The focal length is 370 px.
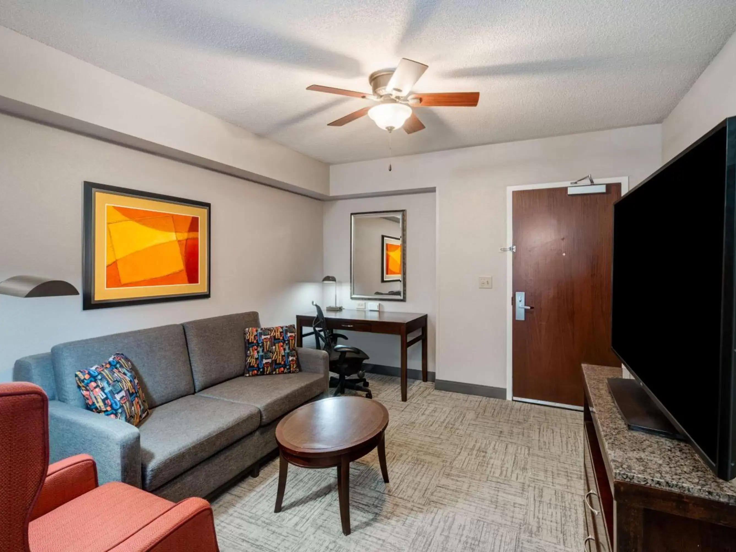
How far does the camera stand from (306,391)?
274cm

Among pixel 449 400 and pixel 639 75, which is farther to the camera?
pixel 449 400

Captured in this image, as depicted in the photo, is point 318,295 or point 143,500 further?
point 318,295

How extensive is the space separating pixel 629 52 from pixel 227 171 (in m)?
2.93

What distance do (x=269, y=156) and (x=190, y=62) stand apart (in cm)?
135

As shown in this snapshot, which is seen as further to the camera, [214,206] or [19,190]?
[214,206]

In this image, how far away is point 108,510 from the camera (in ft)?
4.00

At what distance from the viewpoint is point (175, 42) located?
1891 mm

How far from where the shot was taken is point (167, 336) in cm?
249

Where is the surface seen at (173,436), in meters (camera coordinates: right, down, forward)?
(-1.01, 0.83, 1.86)

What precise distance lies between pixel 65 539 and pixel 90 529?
63mm

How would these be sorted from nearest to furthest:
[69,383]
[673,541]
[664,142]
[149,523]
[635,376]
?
[673,541] → [149,523] → [635,376] → [69,383] → [664,142]

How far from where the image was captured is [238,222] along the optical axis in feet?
11.1

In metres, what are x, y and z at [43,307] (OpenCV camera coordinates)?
(-1.87, 0.18, 2.05)

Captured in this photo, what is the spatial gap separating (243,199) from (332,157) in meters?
1.14

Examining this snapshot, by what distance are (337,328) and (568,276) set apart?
7.36 feet

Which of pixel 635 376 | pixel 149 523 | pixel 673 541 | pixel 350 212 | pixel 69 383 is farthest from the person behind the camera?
pixel 350 212

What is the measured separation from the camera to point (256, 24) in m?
1.77

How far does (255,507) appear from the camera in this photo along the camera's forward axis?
6.52 feet

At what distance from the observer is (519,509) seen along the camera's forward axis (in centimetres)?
201

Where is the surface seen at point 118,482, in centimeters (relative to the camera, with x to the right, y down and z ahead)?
(-99, 82, 142)

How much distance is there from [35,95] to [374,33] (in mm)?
1801

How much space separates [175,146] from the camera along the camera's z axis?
102 inches
